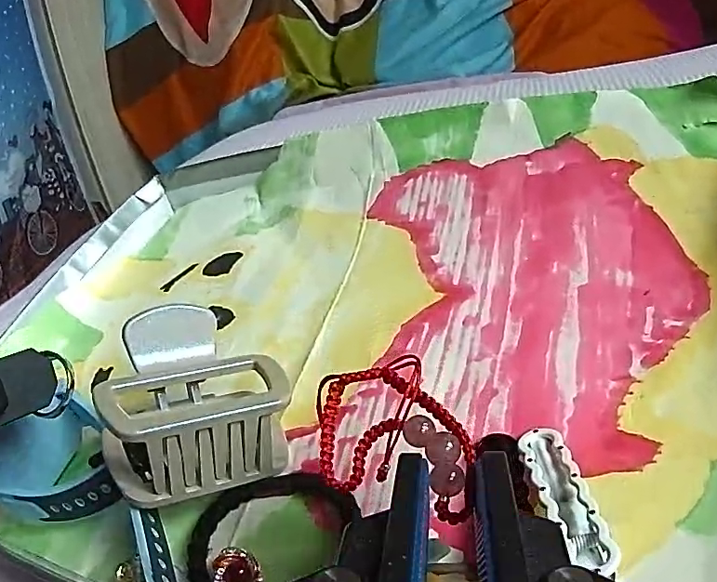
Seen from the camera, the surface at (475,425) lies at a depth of 17 centimeters.
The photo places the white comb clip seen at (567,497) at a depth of 13 centimeters.
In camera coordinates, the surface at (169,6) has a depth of 116 centimeters.
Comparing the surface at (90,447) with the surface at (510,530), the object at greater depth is the surface at (90,447).
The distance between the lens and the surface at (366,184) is 30 centimeters.
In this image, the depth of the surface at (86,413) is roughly 20 centimeters.
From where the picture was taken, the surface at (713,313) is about 17 centimeters away.
